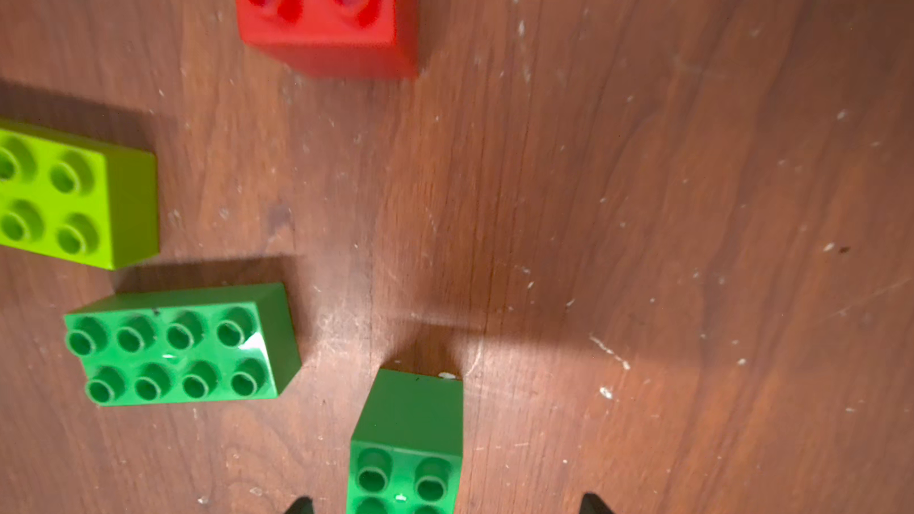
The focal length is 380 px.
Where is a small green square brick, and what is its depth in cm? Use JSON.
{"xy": [406, 456], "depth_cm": 10.6}
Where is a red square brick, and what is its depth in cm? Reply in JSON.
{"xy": [330, 20], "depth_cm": 7.6}
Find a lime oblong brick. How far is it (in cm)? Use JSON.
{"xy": [34, 184], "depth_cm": 10.6}
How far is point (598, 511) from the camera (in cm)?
9.0
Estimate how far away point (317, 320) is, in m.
0.136
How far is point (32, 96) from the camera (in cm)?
11.6
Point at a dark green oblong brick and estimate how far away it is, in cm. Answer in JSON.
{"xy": [182, 346], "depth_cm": 11.7}
